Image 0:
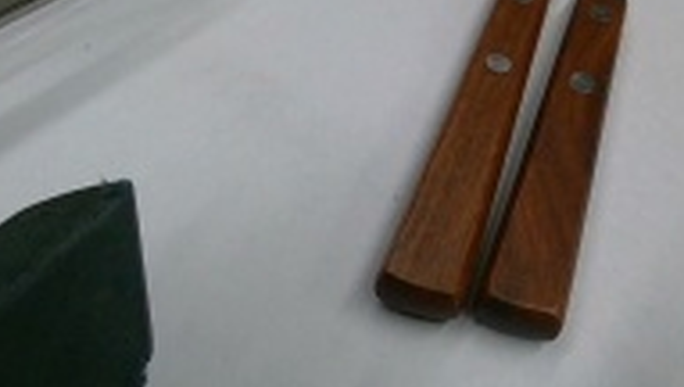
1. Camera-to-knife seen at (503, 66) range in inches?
6.7
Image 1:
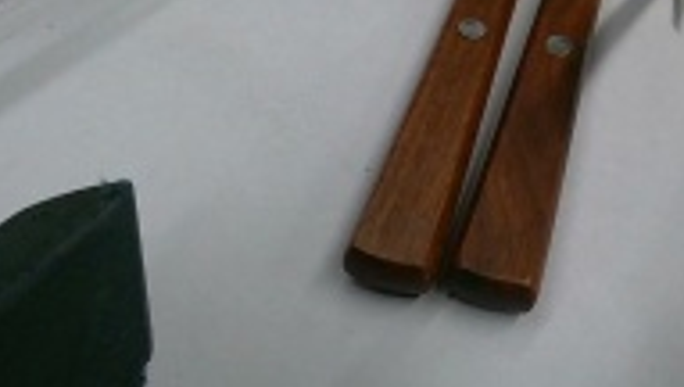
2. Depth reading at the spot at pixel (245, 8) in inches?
7.1
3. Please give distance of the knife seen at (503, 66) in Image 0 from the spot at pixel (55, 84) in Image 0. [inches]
3.8
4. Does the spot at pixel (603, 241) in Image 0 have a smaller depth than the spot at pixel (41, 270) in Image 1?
no
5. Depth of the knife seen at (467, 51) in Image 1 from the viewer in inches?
6.3
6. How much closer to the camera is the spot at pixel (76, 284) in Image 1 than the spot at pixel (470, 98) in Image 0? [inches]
3.4
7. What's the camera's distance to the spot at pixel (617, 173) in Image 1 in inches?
6.0
